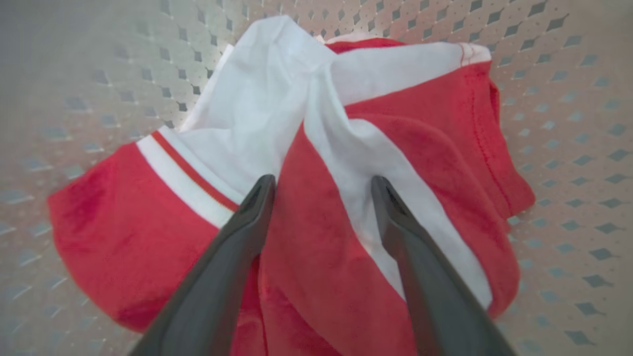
Operator: What's the z-distance of pixel x=555, y=155 from the camera?
A) 6.4 centimeters
B) 1.4 centimeters
C) 3.0 centimeters
D) 13.8 centimeters
Robot: D
Operator: Depth of pixel x=512, y=57 from the viewer?
A) 13.7 centimeters
B) 8.8 centimeters
Robot: A
Operator: Out of pixel x=544, y=25 and pixel x=108, y=57, which is closer in?
A) pixel x=544, y=25
B) pixel x=108, y=57
Robot: B
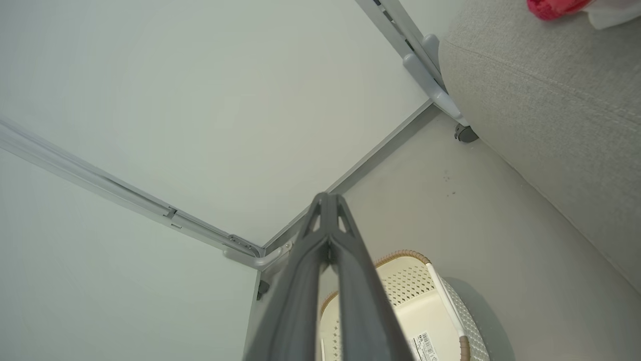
Operator: What's the z-distance of pixel x=142, y=60 from the camera?
A) 29.4 centimeters
B) 99.1 centimeters
C) 66.1 centimeters
D) 44.1 centimeters
Robot: C
Operator: Depth of pixel x=545, y=225 from the viewer?
A) 77.3 centimeters
B) 42.7 centimeters
Robot: B
Operator: Out of pixel x=101, y=318 and pixel x=541, y=251, which is closer in?
A) pixel x=101, y=318
B) pixel x=541, y=251
Robot: B
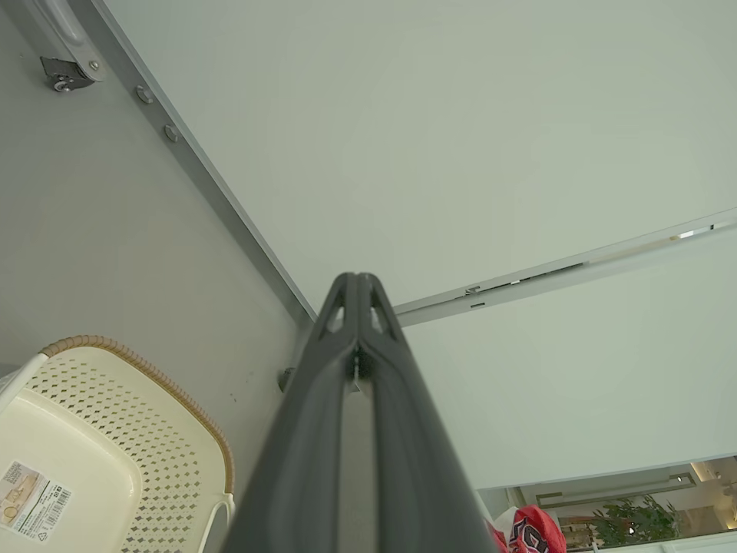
Operator: What's the z-distance of pixel x=540, y=469 from the camera?
A) 138.3 centimeters
B) 239.2 centimeters
Robot: A
Operator: Depth of pixel x=595, y=431 from the viewer?
A) 176.9 centimeters
B) 255.9 centimeters
C) 122.3 centimeters
D) 370.1 centimeters
Robot: C
Operator: Out of pixel x=142, y=295 and pixel x=130, y=87, which is closer in?
A) pixel x=130, y=87
B) pixel x=142, y=295
Robot: B
